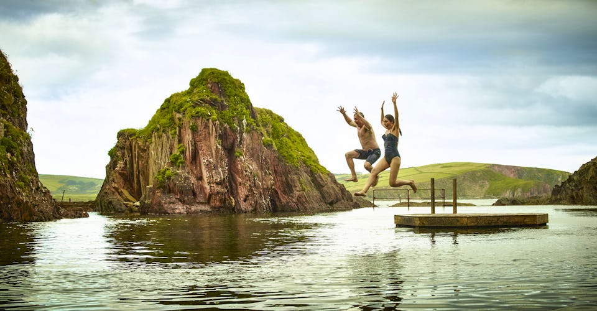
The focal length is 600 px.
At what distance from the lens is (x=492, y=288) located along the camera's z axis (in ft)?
53.7

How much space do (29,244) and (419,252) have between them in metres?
23.1

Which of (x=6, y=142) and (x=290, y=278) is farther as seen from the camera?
(x=6, y=142)

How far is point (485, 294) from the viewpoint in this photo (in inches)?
607

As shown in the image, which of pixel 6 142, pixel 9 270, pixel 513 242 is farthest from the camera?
pixel 6 142

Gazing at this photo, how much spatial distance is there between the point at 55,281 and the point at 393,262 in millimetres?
12756

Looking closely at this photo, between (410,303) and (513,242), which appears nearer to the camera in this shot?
(410,303)

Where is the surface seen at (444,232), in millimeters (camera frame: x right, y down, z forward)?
(10925, 5729, 44469)

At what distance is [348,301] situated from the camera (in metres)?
14.8

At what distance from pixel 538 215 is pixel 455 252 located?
27.2 m

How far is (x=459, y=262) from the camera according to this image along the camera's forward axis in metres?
23.8

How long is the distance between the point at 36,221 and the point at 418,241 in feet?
179

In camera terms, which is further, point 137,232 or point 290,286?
point 137,232

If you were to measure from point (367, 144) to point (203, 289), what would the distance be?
13405 millimetres

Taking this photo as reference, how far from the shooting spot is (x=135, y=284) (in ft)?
60.8

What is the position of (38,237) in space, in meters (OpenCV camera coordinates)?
(-18.36, 5.83, 42.16)

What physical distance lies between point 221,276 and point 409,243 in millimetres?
16510

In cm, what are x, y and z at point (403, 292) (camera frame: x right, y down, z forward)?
(283, 369, 1612)

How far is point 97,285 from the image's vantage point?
18391 mm

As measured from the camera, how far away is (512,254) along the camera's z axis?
26.4 meters

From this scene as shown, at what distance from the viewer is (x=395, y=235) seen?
42344 millimetres

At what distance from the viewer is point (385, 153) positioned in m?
29.8

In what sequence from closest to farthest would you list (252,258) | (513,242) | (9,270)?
(9,270), (252,258), (513,242)
